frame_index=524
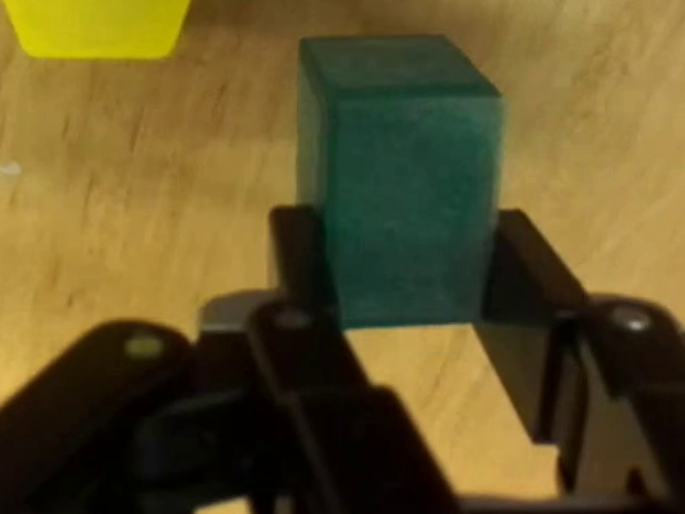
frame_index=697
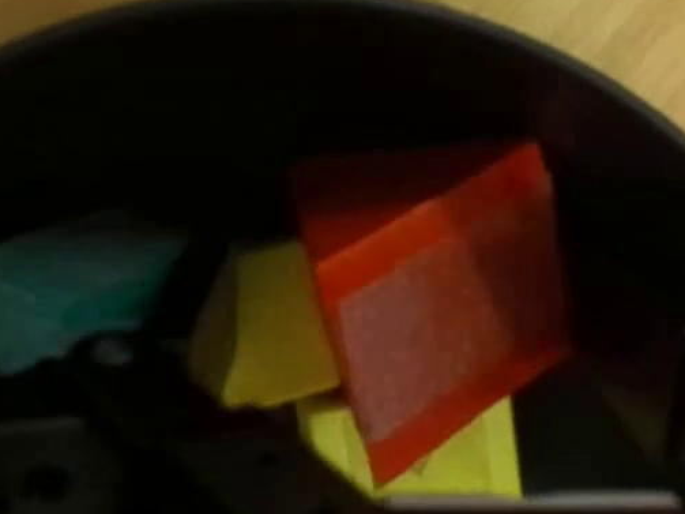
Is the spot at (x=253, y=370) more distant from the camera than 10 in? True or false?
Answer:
false
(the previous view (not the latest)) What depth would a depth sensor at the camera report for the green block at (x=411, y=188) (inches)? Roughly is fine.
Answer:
about 6 in
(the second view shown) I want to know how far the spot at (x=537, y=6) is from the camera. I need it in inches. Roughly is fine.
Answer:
about 8 in
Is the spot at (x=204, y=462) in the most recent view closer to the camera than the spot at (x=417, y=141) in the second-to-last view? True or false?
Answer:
true
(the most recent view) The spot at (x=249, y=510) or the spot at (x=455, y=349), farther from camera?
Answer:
the spot at (x=455, y=349)
